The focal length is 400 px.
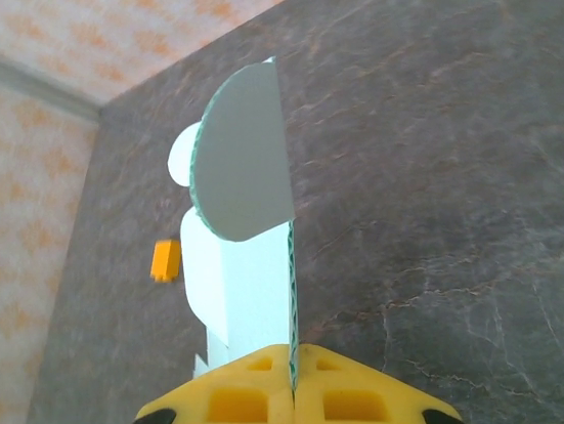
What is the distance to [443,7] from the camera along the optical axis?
29.3 centimetres

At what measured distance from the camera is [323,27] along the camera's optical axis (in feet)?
1.251

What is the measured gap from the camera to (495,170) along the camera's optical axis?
23.7 centimetres

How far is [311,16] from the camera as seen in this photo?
0.398m

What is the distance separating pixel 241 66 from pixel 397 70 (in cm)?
21.4

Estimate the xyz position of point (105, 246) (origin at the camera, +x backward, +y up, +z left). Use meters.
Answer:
(-0.585, -0.050, 0.254)

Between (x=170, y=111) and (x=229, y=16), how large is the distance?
0.492ft

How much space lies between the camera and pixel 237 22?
49.0cm

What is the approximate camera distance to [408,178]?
0.910 feet

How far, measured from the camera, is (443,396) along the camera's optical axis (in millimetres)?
225

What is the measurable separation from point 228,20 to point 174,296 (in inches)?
13.23

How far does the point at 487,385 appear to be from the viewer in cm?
21.1

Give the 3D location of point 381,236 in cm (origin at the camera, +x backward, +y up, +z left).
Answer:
(-28.1, -1.7, -7.0)

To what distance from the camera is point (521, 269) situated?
0.214 meters

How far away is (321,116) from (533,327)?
22.9 cm

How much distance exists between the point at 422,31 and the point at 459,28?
0.029 metres

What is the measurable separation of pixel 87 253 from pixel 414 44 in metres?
0.549

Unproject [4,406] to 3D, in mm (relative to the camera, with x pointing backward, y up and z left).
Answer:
(-672, -320, 458)

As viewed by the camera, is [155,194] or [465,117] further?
[155,194]

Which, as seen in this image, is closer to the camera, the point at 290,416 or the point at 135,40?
the point at 290,416

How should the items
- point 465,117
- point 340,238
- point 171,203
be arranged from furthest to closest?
point 171,203, point 340,238, point 465,117

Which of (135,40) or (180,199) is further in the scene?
(135,40)

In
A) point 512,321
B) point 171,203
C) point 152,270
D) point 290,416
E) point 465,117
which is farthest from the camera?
point 171,203
